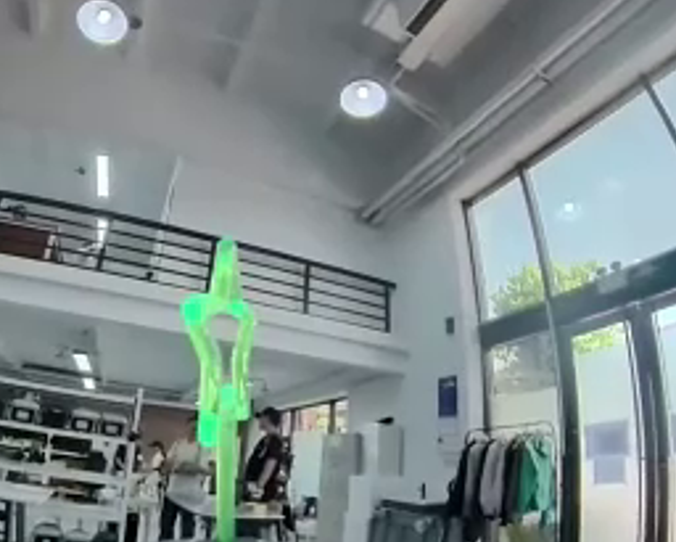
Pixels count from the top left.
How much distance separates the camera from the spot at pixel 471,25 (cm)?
Approximately 419.2 centimetres

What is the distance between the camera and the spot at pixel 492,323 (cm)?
Approximately 478.5 centimetres

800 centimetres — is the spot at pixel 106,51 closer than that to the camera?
Yep

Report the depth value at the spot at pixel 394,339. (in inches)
Approximately 211.9 inches

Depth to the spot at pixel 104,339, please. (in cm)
Approximately 482.7 centimetres

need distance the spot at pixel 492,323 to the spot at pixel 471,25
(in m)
Approximately 3.304 metres

